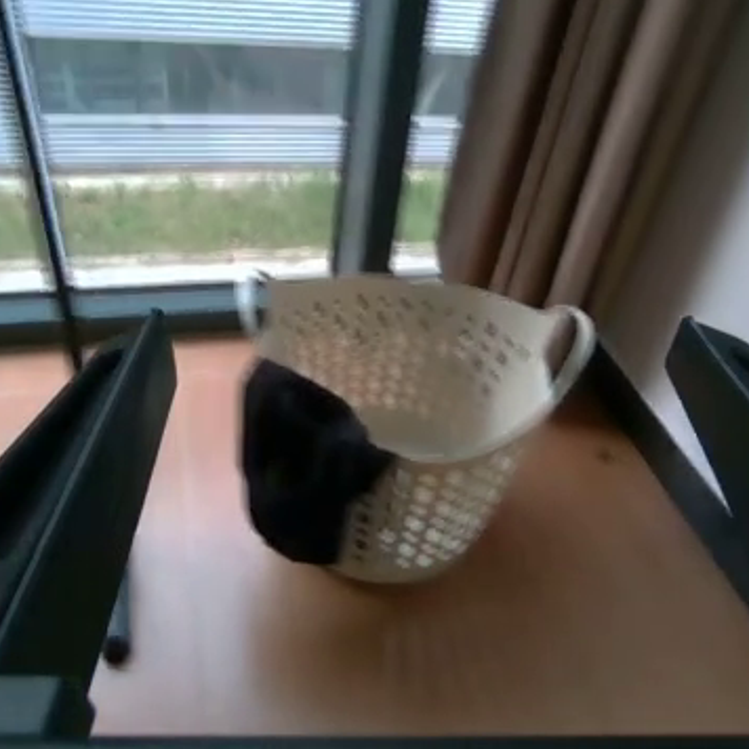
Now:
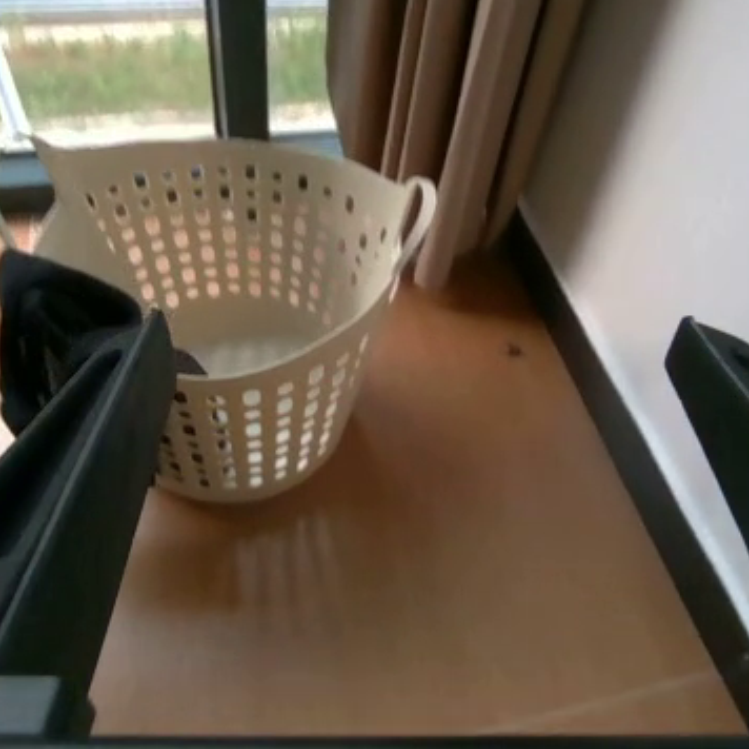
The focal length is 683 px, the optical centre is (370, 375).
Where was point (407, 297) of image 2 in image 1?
hidden
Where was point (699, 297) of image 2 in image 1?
out of view
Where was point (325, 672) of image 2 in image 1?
out of view
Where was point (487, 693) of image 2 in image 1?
out of view
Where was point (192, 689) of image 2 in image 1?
out of view
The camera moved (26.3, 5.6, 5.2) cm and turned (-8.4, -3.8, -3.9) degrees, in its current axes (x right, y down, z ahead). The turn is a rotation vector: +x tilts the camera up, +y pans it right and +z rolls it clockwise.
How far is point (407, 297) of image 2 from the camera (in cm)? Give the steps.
Match in image 1: hidden, so can't triangulate
Estimated depth ~ 116.5 cm
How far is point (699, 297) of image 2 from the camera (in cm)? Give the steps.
Match in image 1: out of view, so can't triangulate
Estimated depth ~ 84.3 cm
